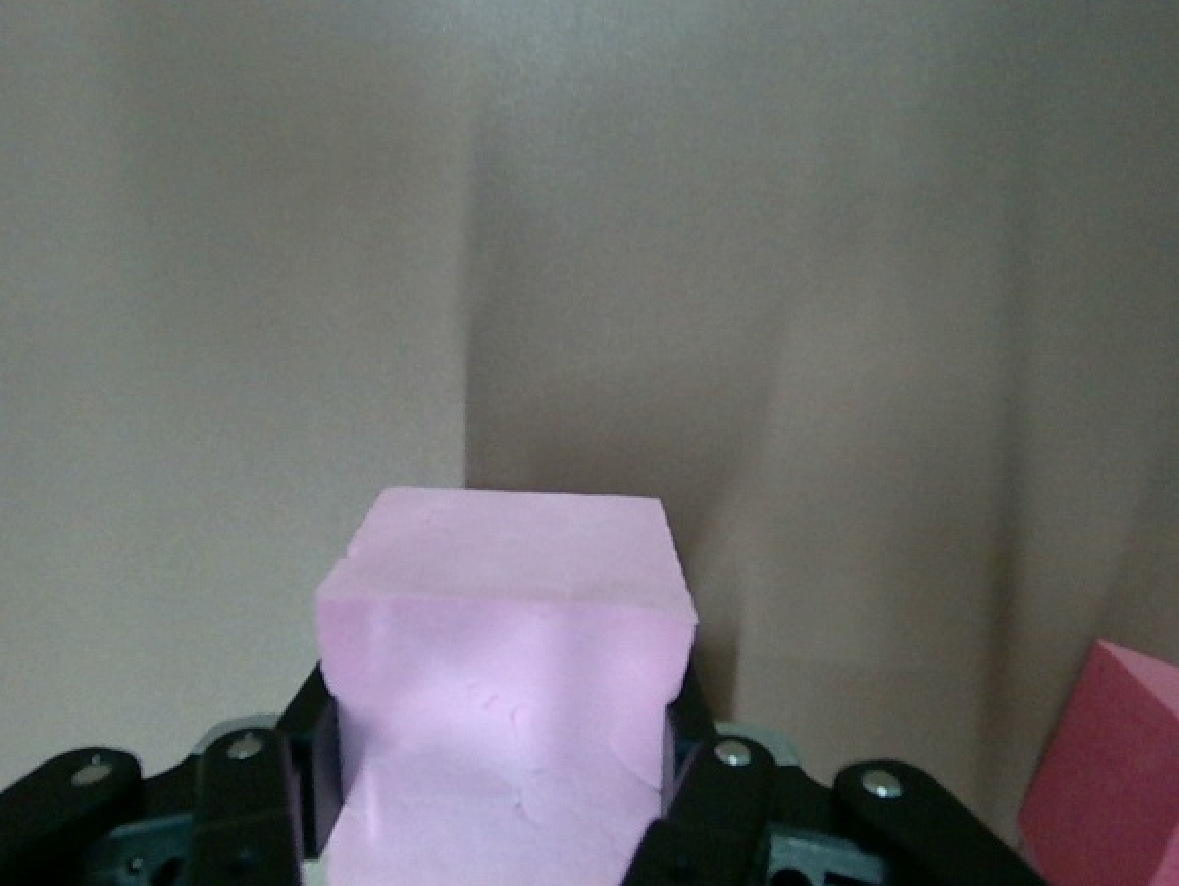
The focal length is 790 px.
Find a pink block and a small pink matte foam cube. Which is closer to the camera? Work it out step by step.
Pink block: at (1112, 815), depth ~ 18.5 cm
Small pink matte foam cube: at (504, 631), depth ~ 12.7 cm
Compare the depths: 12.7 < 18.5
Closer to the camera: small pink matte foam cube
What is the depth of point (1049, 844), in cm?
20.7
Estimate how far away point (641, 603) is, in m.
0.13
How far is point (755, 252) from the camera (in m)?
0.21
